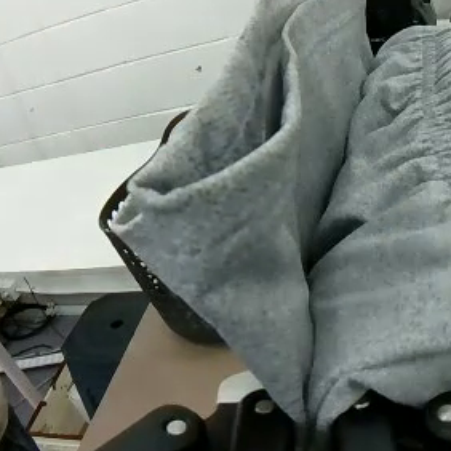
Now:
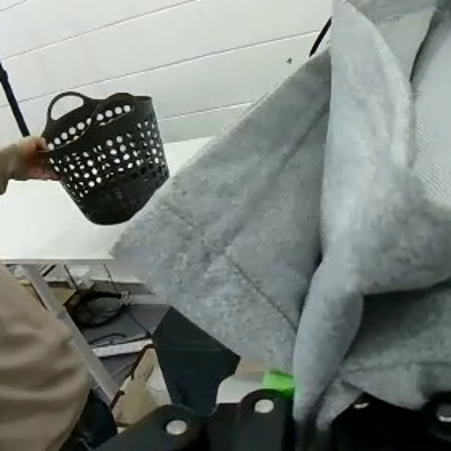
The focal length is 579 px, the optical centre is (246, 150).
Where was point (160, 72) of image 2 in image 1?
[76, 82]
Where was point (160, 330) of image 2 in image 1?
[70, 342]
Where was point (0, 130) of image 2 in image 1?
out of view
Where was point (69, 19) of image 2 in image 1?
out of view
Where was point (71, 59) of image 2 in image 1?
out of view
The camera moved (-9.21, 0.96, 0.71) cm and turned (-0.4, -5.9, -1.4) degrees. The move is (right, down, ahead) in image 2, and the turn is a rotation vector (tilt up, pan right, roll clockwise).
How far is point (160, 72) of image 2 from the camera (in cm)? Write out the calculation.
Match in image 1: (76, 82)
Lens distortion: too large to triangulate
Depth ≈ 202.0 cm
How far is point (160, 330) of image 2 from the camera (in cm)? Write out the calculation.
Match in image 1: (70, 342)
Lens distortion: too large to triangulate
Depth ≈ 138.6 cm
